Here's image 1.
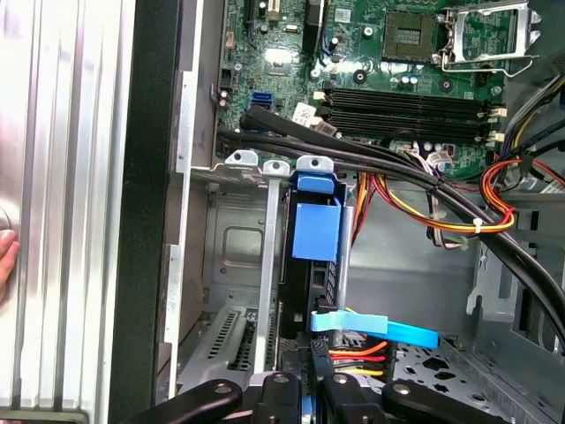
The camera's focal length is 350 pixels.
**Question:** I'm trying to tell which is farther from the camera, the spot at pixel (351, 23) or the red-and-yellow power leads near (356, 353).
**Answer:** spot at pixel (351, 23)

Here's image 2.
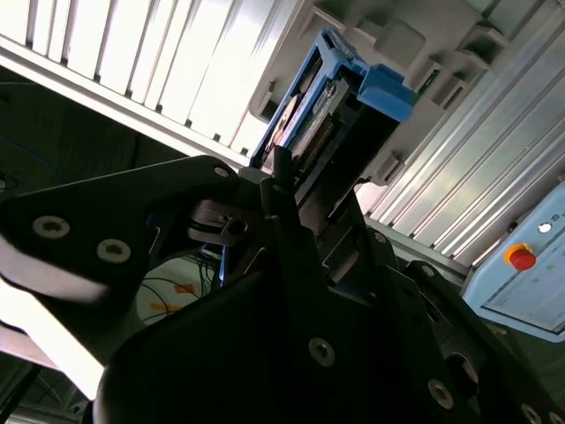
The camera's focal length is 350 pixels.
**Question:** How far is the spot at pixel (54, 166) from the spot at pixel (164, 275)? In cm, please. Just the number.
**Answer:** 63.1

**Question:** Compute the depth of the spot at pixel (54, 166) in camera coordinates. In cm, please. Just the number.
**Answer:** 141.5

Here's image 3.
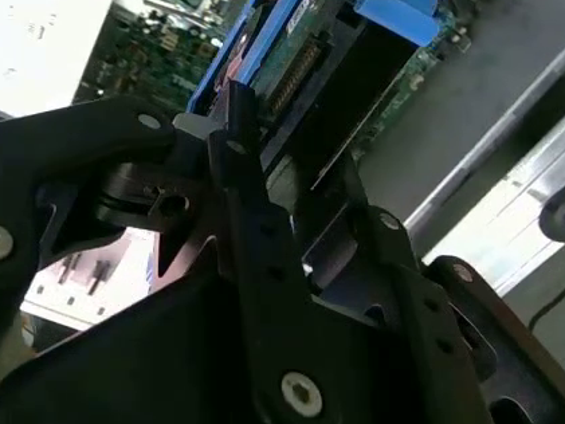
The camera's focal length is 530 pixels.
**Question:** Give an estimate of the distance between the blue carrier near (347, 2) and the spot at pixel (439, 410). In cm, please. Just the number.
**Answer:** 8.9

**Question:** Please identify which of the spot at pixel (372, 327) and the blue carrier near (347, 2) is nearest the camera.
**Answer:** spot at pixel (372, 327)

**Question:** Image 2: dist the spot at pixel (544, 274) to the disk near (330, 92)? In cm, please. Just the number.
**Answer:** 53.2

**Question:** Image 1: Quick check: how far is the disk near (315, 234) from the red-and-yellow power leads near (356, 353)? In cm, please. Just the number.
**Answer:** 6.4

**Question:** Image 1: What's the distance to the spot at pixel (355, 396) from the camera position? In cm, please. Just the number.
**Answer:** 10.0

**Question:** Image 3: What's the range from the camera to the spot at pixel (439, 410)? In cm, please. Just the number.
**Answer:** 7.6

